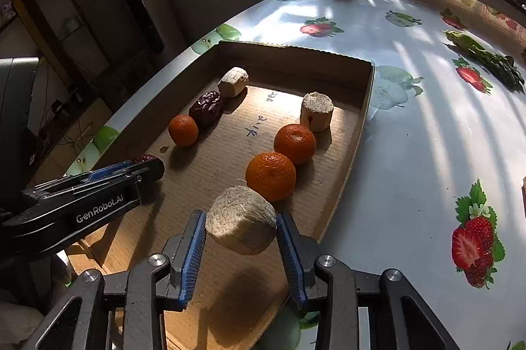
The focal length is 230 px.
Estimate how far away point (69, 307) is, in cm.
4.7
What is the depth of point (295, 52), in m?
0.230
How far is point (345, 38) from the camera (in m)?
0.288
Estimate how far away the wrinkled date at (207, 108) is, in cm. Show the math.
Real size ≈ 2.7 cm
Edges: (198, 99), (217, 117)
Size in pixels = sqrt((217 - 198)^2 + (117 - 99)^2) = 26 px
Distance = focal length * real size / size in pixels = 230 * 2.7 / 26 = 23.9 cm
